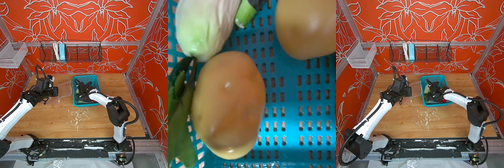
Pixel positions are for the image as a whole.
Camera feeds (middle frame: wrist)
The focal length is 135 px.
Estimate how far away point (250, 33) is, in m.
0.147
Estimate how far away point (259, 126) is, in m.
0.122
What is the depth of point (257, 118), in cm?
11.6
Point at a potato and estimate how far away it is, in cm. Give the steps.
Position in the image: (229, 105)
Edges: (218, 149), (240, 52)
Apparent span = sqrt((240 - 218)^2 + (149 - 52)^2) = 99 px
Real span ≈ 7.9 cm
Depth = focal length * real span / apparent span = 135 * 7.9 / 99 = 10.8 cm
